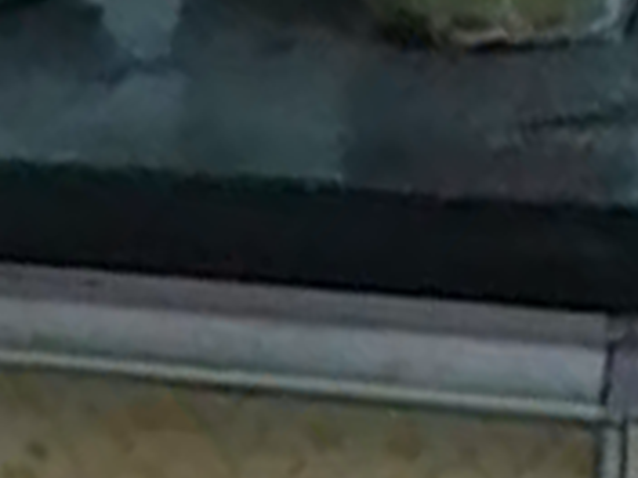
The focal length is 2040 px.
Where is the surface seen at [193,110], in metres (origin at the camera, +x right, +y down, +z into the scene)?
(-0.050, -0.051, 0.812)

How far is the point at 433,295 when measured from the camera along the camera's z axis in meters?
0.621

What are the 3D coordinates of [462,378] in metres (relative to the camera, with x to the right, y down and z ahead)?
(0.044, 0.043, 0.633)

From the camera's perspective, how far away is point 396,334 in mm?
634

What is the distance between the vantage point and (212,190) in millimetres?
608

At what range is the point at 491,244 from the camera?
59.3 centimetres

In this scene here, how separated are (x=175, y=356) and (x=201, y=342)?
1.2 centimetres

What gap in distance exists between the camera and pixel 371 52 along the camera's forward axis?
75.3 cm

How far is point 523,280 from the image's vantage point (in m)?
0.605

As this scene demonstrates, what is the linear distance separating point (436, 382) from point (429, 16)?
154 millimetres

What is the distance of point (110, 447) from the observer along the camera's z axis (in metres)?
0.677

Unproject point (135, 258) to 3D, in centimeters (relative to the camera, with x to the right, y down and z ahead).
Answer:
(-5.8, 0.6, 64.0)

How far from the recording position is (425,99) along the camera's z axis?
0.746 metres

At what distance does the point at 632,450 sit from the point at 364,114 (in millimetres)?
185

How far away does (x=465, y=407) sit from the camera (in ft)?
2.083

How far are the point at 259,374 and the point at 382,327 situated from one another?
0.158 ft

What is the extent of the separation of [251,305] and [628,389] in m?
0.119

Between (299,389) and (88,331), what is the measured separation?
71 mm
